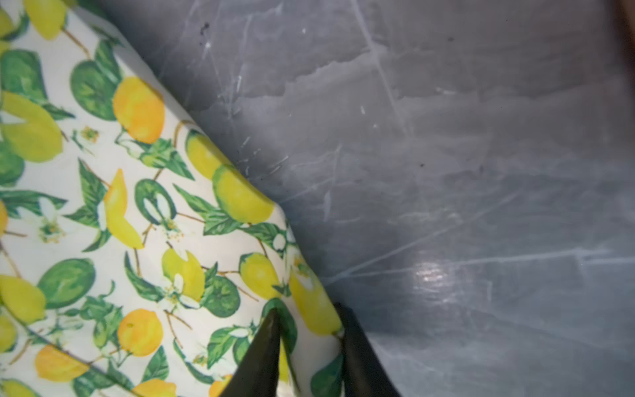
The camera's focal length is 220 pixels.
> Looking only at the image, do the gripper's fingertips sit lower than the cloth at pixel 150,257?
yes
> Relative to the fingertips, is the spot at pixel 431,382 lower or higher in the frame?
lower
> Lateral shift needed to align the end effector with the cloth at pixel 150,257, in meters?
left: 0.075 meters
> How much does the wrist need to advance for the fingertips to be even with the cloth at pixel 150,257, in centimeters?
1.7 centimeters
